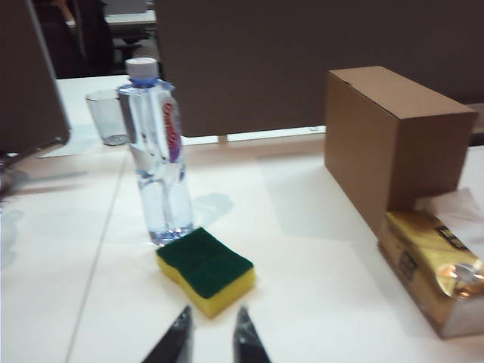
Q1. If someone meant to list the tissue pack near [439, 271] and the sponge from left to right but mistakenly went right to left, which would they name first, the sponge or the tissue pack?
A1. the tissue pack

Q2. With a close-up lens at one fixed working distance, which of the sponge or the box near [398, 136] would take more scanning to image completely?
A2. the box

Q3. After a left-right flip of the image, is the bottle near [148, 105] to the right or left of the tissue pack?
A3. right

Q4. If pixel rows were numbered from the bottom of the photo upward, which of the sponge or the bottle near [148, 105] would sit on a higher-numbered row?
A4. the bottle

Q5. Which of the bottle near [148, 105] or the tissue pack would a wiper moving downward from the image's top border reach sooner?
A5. the bottle

